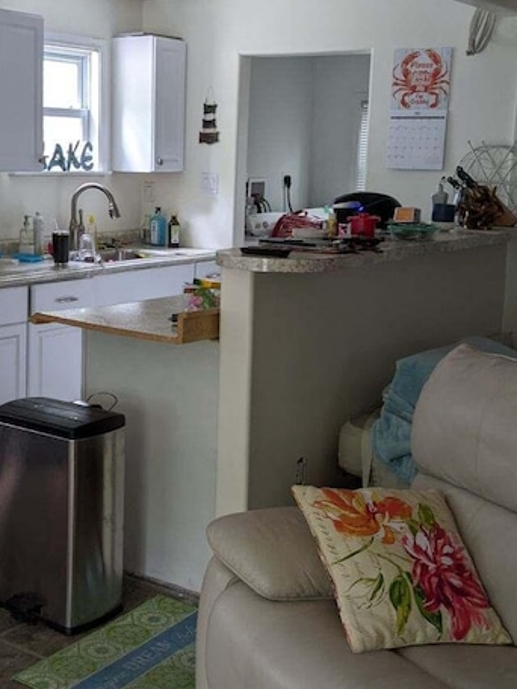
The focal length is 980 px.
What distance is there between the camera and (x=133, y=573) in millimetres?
3545

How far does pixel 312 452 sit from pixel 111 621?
85cm

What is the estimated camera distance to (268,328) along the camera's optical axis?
2.96 m

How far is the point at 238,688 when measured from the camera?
220 centimetres

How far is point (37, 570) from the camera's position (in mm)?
3090

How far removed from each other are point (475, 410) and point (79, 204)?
3.75 metres

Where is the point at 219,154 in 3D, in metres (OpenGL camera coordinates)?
(-0.23, 1.14, -5.91)

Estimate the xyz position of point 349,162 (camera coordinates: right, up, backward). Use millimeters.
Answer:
(742, 1492, -8112)

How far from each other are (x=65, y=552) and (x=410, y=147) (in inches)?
119

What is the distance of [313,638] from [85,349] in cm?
171

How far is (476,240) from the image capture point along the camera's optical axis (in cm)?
394

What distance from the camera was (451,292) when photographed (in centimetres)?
424

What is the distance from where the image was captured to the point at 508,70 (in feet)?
15.8

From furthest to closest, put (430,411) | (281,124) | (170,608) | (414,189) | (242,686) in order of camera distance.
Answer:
(281,124)
(414,189)
(170,608)
(430,411)
(242,686)

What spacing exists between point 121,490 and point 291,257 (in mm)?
936

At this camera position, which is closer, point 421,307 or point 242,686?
point 242,686

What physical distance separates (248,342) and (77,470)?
25.8 inches

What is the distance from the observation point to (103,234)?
19.4 feet

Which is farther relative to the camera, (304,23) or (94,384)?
(304,23)

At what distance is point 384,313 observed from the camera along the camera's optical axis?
3632mm

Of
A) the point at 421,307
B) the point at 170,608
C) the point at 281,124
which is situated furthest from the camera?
the point at 281,124

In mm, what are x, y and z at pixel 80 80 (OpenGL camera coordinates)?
(-1046, 1555, -5703)

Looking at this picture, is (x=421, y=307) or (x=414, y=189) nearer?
(x=421, y=307)
